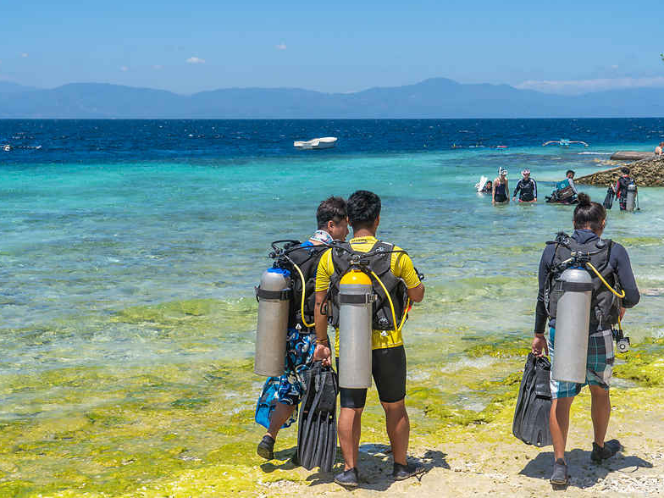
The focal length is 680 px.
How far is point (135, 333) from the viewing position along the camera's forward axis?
932cm

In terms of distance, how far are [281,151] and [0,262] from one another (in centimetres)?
5288

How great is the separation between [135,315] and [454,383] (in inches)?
203

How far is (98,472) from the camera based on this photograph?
5149mm

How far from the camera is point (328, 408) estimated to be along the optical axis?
4.76 meters

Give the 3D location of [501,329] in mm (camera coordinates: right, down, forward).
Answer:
(2284, 1090, 9225)

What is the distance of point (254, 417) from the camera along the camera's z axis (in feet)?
20.7

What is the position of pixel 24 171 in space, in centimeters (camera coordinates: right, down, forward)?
(-2000, -505, 4327)

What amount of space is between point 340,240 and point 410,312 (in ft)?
18.3

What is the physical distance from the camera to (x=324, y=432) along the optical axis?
4.76 m

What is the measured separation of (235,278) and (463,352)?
18.1 ft

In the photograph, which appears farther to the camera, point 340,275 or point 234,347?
point 234,347

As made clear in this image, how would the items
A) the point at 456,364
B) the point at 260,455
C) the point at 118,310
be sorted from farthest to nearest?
the point at 118,310
the point at 456,364
the point at 260,455

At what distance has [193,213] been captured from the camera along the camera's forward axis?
892 inches

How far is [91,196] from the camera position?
28549 mm

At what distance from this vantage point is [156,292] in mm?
11463

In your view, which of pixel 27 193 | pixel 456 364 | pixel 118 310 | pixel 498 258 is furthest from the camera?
pixel 27 193

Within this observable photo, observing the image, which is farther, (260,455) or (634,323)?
(634,323)

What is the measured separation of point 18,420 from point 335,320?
3.73 m

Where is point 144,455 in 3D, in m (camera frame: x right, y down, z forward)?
(-1.54, 1.69, 5.49)

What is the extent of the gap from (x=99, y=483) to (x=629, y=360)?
563 cm

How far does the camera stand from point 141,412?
6562 mm

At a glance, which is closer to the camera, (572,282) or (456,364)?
(572,282)
